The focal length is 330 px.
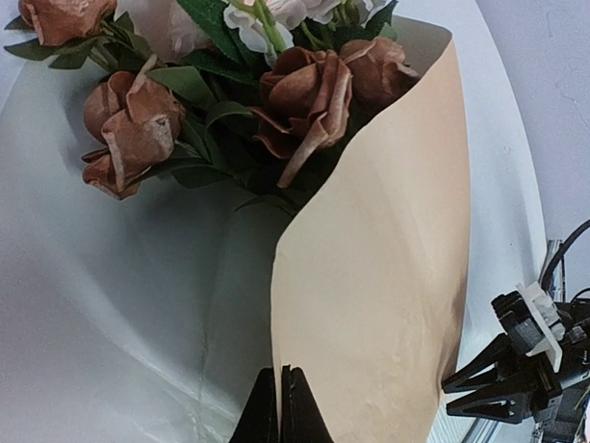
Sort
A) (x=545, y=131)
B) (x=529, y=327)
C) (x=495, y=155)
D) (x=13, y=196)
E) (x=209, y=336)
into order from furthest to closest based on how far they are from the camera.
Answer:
(x=545, y=131) → (x=495, y=155) → (x=529, y=327) → (x=209, y=336) → (x=13, y=196)

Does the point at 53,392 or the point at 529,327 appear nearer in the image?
the point at 53,392

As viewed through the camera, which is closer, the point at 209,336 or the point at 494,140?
the point at 209,336

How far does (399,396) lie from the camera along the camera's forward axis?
0.729 feet

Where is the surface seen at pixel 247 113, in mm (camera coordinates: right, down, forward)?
(-17, -40, 115)

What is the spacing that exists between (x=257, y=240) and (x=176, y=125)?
8.1 cm

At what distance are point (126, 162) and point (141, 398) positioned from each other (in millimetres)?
117

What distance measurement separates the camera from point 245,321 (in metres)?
0.173

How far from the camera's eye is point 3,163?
0.104 meters

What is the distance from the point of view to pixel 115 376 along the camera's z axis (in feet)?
0.431

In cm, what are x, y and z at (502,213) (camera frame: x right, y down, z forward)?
(28.9, -1.0, 39.4)

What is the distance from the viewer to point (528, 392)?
0.659 ft

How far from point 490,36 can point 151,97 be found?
59.3 cm

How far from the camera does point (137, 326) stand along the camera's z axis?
13.9 cm

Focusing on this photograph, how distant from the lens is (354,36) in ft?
0.542

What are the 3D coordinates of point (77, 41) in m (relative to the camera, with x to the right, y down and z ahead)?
(-0.089, -0.074, 0.100)

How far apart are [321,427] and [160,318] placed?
0.361 ft

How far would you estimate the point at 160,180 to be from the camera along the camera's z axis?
148mm

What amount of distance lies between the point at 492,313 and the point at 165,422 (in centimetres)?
40.3

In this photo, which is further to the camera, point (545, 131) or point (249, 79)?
point (545, 131)

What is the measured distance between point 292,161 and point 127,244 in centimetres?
8.5

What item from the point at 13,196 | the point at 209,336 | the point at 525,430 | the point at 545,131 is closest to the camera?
the point at 13,196

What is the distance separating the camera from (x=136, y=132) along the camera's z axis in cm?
10.4
